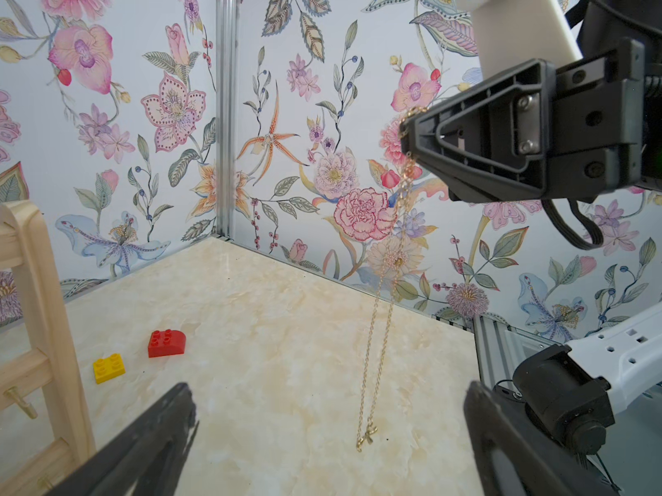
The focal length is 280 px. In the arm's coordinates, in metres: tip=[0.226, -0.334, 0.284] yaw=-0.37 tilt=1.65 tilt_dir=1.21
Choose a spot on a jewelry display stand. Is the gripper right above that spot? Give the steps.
Jewelry display stand: at (35, 309)
Spot straight below the gripper: below the image
Gap right in the image ≈ -0.181 m
Gap up in the image ≈ 0.080 m
Image right, in the arm's axes = (cos(yaw), sin(yaw)) = (cos(-0.37), sin(-0.37)) = (0.932, -0.362)
Image up, in the arm's axes = (-sin(yaw), cos(yaw)) = (0.362, 0.932)
Move = gap right × image right + gap up × image up = -0.181 × (0.932, -0.362) + 0.080 × (0.362, 0.932) = (-0.140, 0.140) m
New position = tip + move = (0.226, -0.334) + (-0.140, 0.140) = (0.086, -0.194) m
Length of the move = √((-0.140)² + 0.140²) = 0.198 m
Lined up (within 0.02 m)? 0.198 ≥ 0.02, so no
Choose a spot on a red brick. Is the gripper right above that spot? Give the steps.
Red brick: at (166, 342)
Spot straight below the gripper: below the image
Gap right in the image ≈ -0.214 m
Gap up in the image ≈ 0.269 m
Image right, in the arm's axes = (cos(yaw), sin(yaw)) = (cos(-0.37), sin(-0.37)) = (0.932, -0.362)
Image up, in the arm's axes = (-sin(yaw), cos(yaw)) = (0.362, 0.932)
Move = gap right × image right + gap up × image up = -0.214 × (0.932, -0.362) + 0.269 × (0.362, 0.932) = (-0.102, 0.328) m
New position = tip + move = (0.226, -0.334) + (-0.102, 0.328) = (0.124, -0.006) m
Length of the move = √((-0.102)² + 0.328²) = 0.343 m
Lined up (within 0.02 m)? 0.343 ≥ 0.02, so no
